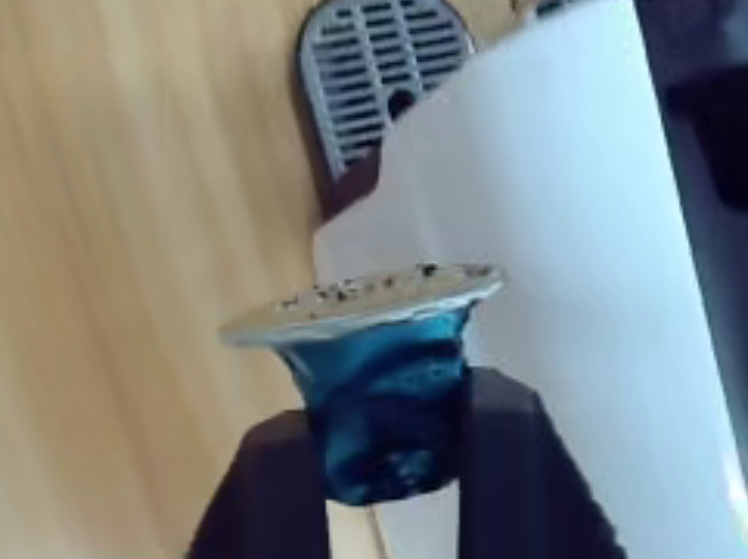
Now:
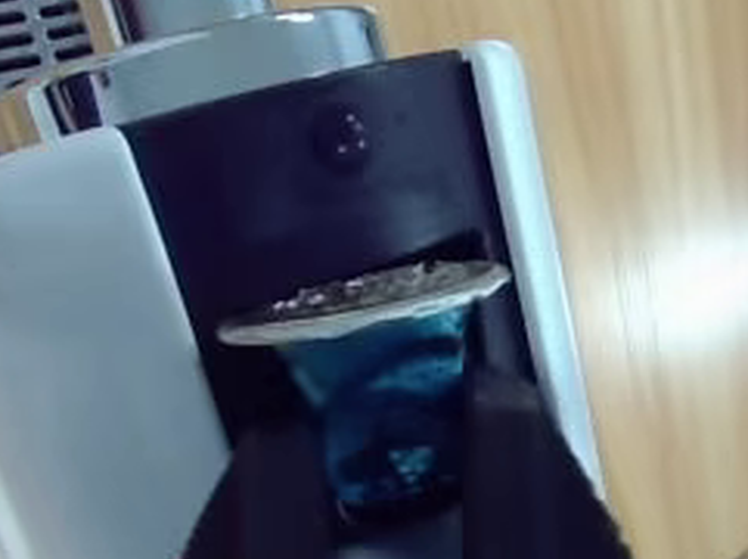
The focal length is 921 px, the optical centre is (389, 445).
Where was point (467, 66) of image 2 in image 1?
out of view
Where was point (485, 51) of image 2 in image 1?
out of view
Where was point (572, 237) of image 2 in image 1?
out of view
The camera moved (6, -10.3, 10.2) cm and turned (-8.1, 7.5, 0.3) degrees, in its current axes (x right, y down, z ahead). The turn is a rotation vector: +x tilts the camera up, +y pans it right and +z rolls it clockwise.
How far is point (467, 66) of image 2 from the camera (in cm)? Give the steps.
Same point in image 1: out of view, so can't triangulate
Estimated depth ≈ 13.1 cm
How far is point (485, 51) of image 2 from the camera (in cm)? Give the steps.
Same point in image 1: out of view, so can't triangulate
Estimated depth ≈ 13.2 cm
